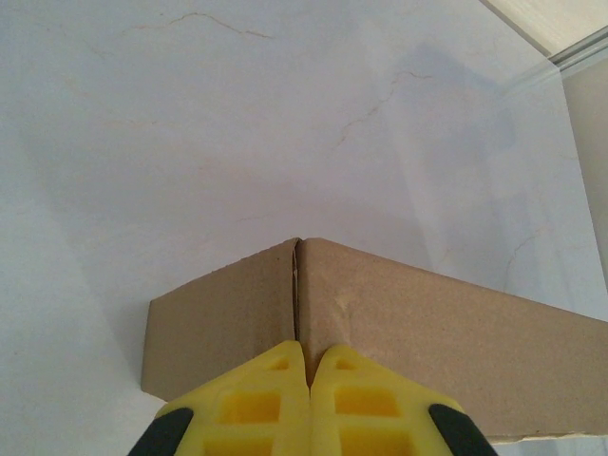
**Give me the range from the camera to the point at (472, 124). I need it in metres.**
0.484

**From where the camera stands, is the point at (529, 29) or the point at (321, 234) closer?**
point at (321, 234)

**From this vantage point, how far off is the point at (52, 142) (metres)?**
0.212

